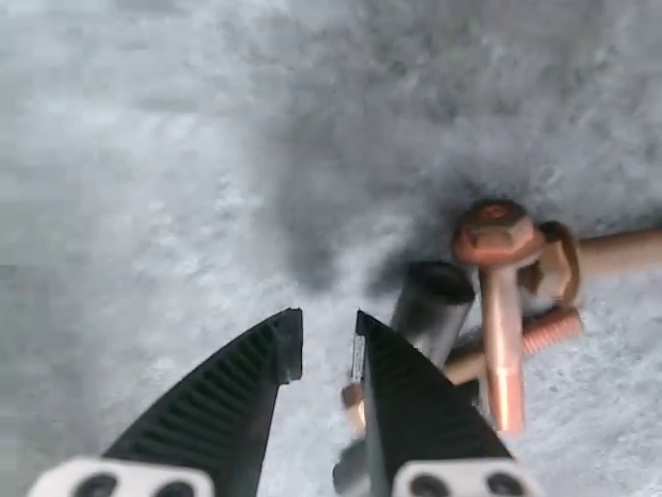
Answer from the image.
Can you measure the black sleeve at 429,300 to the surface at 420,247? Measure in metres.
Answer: 0.015 m
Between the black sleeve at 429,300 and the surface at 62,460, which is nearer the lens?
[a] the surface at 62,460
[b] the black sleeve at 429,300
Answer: [b]
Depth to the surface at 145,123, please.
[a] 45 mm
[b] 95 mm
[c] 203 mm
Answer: [b]
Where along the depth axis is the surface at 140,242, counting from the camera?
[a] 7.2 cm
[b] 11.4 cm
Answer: [b]
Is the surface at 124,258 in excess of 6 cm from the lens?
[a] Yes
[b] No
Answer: [a]
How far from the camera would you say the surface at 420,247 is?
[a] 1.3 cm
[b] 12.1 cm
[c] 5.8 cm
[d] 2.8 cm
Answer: [b]
